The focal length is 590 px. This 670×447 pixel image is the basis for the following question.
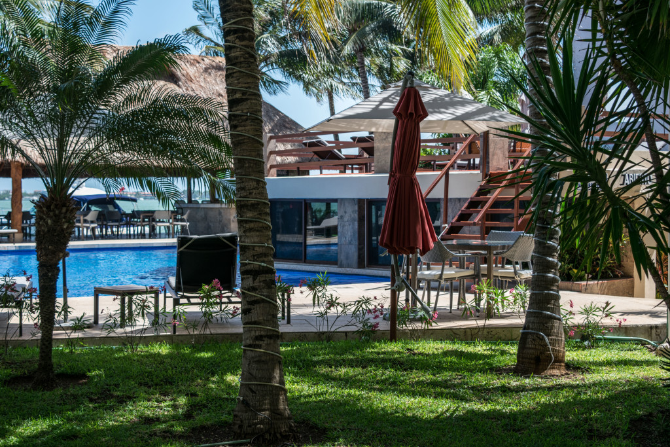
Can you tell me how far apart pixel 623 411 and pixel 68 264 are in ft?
49.4

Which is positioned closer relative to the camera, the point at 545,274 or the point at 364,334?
the point at 545,274

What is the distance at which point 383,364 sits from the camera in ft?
17.5

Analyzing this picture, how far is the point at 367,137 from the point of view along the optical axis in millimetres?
18844

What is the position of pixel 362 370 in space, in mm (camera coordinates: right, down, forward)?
(238, 1285, 5137)

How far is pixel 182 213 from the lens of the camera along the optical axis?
2227 cm

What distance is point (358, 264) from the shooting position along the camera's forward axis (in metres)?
13.7

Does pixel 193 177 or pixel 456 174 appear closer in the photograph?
pixel 193 177

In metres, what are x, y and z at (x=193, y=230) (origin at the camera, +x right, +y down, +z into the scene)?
(-5.14, 0.26, 21.27)

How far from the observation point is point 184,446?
344cm

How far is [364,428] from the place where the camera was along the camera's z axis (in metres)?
3.76

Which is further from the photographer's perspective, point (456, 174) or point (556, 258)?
point (456, 174)

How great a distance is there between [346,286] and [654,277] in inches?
272

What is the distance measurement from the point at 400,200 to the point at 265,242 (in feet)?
7.91

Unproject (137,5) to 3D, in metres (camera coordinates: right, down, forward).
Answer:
(-1.85, -2.05, 5.51)

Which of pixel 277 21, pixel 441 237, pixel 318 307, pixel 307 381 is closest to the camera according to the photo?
pixel 307 381

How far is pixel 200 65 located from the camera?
79.7 ft

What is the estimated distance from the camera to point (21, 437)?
3580 millimetres

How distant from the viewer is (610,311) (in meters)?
7.26

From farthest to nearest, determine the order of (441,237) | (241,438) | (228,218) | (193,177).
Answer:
(228,218) → (441,237) → (193,177) → (241,438)

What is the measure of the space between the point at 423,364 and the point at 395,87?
4.51 metres

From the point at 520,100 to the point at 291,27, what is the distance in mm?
18035

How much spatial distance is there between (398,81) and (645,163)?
20187mm
